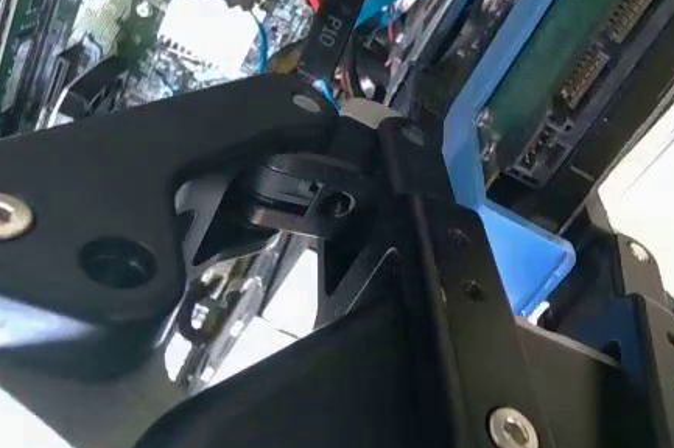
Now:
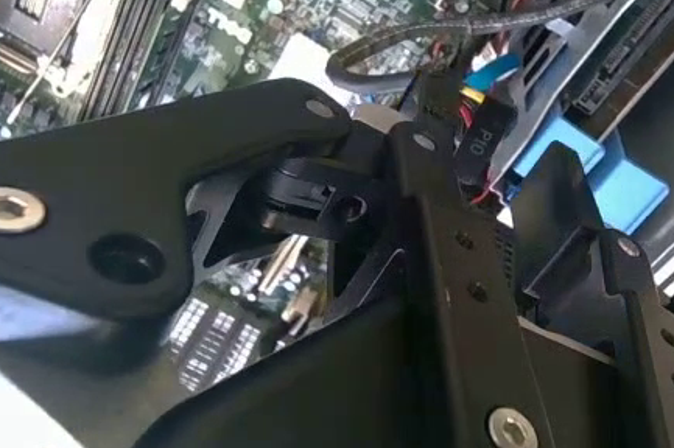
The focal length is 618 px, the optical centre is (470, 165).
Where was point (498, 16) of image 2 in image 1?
out of view
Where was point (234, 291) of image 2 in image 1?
hidden
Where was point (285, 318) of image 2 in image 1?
[205, 280]
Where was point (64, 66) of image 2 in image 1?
out of view
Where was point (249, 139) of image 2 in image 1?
on the gripper
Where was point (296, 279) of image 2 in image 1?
hidden
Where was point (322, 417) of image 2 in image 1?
on the gripper
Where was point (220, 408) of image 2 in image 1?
on the gripper
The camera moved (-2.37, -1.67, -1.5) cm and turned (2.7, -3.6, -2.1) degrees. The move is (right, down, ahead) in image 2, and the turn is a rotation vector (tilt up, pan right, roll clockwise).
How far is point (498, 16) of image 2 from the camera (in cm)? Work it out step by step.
Same point in image 1: out of view, so can't triangulate
Depth by eye ≈ 21.6 cm
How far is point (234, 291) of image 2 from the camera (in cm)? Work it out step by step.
Same point in image 1: hidden, so can't triangulate
Depth by eye ≈ 43.7 cm
